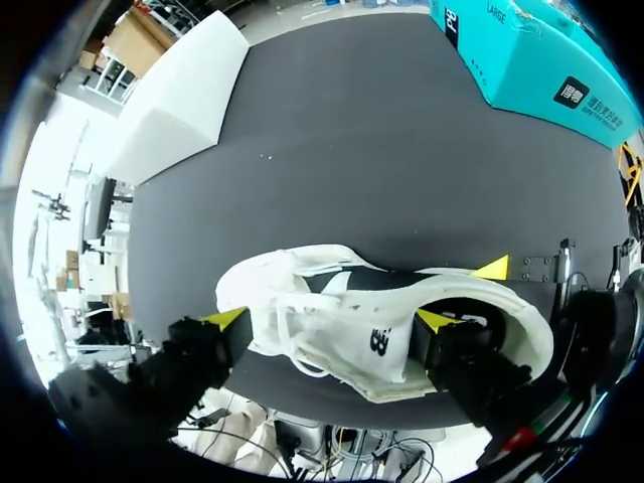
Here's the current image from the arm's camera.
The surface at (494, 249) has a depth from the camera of 16.5 centimeters.
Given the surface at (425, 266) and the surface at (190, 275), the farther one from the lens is the surface at (190, 275).
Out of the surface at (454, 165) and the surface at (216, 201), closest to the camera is the surface at (454, 165).
